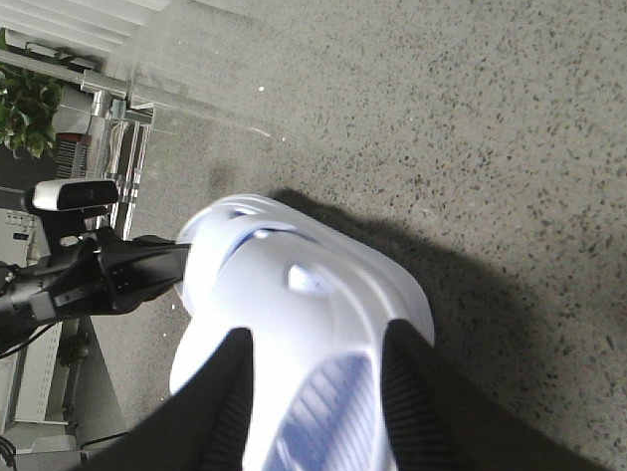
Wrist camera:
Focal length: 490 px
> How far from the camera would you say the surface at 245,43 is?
51.0 cm
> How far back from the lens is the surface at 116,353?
76.8 cm
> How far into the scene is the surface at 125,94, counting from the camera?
104.1 cm
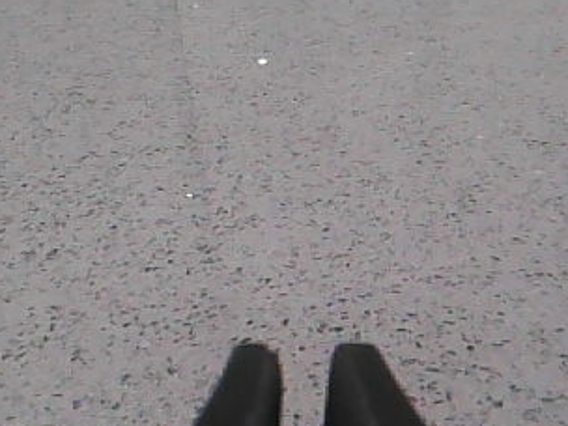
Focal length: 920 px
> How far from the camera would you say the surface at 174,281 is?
28.6 cm
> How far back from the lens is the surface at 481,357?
24.4 cm
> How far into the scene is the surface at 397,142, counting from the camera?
36.0 cm
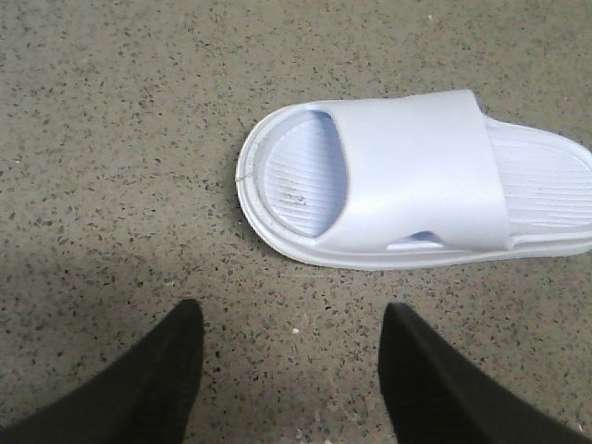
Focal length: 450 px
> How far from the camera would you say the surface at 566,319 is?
27.7 cm
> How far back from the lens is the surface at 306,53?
29.8 cm
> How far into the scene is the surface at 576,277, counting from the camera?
29.2 cm
